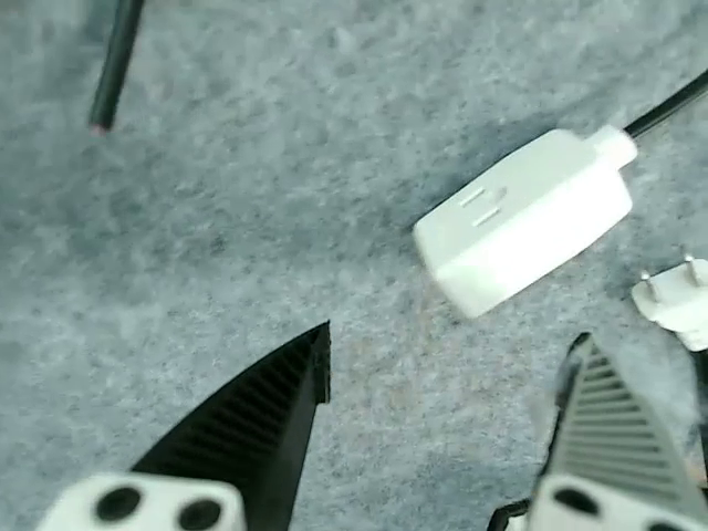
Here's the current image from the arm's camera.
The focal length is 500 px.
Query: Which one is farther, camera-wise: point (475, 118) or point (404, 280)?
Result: point (404, 280)
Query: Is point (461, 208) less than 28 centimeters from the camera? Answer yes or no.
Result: Yes
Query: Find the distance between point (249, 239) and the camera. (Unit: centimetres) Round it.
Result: 14
